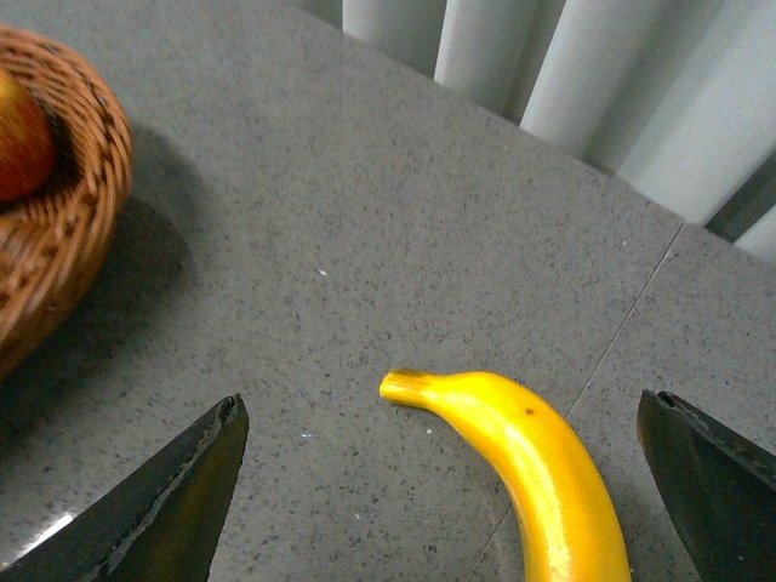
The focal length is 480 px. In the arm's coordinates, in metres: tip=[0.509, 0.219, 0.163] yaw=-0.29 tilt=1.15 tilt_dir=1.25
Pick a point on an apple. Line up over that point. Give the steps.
Apple: at (28, 154)
Going straight down, the gripper lands at: (386, 527)
Offset right in the image ~ -0.190 m
Offset up in the image ~ 0.161 m
Image right, in the arm's axes = (cos(yaw), sin(yaw)) = (cos(-0.29), sin(-0.29)) = (0.958, -0.286)
Image up, in the arm's axes = (-sin(yaw), cos(yaw)) = (0.286, 0.958)
Move = offset right * image right + offset up * image up = -0.190 * (0.958, -0.286) + 0.161 * (0.286, 0.958) = (-0.136, 0.209) m
Goal = tip + move = (0.509, 0.219) + (-0.136, 0.209) = (0.373, 0.428) m
Distance to move = sqrt((-0.136)**2 + 0.209**2) = 0.249 m
Already lined up (within 0.02 m)? 0.249 >= 0.02, so no
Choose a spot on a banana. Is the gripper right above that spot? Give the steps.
Banana: at (570, 526)
Going straight down, the gripper lands at: (386, 527)
Offset right in the image ~ 0.067 m
Offset up in the image ~ -0.005 m
Image right, in the arm's axes = (cos(yaw), sin(yaw)) = (cos(-0.29), sin(-0.29)) = (0.958, -0.286)
Image up, in the arm's axes = (-sin(yaw), cos(yaw)) = (0.286, 0.958)
Move = offset right * image right + offset up * image up = 0.067 * (0.958, -0.286) + (-0.005) * (0.286, 0.958) = (0.063, -0.024) m
Goal = tip + move = (0.509, 0.219) + (0.063, -0.024) = (0.572, 0.195) m
Distance to move = sqrt(0.063**2 + (-0.024)**2) = 0.067 m
Lined up (within 0.02 m)? 0.067 >= 0.02, so no
